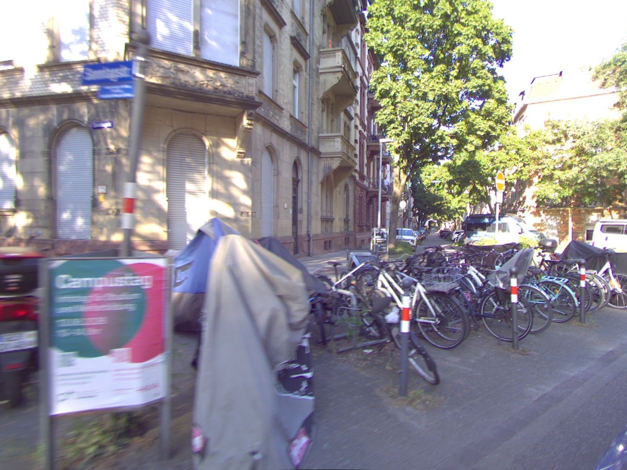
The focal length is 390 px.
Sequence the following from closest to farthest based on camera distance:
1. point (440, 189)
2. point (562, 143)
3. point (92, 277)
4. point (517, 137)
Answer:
point (92, 277) < point (562, 143) < point (517, 137) < point (440, 189)

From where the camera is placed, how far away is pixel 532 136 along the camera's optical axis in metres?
34.6

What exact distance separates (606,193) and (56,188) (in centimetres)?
3611

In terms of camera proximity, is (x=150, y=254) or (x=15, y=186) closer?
(x=150, y=254)

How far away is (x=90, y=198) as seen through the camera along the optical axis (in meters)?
10.3

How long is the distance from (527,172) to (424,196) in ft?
122

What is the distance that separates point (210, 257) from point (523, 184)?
148ft

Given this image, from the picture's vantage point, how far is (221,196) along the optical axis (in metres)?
11.2

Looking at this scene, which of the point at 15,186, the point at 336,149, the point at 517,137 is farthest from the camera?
the point at 517,137

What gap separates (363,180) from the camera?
29.3m

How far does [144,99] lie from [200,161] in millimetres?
8843

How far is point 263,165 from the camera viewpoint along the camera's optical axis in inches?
506

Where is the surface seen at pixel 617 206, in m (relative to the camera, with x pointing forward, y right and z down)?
(35.52, 28.64, -2.53)

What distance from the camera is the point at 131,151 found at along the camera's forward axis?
32.9 ft

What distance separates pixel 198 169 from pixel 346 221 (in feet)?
47.2

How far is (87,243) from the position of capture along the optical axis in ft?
33.1

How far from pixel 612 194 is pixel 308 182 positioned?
90.8 feet

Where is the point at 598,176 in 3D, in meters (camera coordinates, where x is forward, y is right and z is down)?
(29.97, 22.63, -4.50)

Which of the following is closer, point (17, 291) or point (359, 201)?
point (17, 291)

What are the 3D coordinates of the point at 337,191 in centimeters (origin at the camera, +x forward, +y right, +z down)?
(2126, 131, -229)

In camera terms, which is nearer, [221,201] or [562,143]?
[221,201]

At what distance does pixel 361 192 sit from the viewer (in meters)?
28.8

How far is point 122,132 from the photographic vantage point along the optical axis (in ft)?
32.5
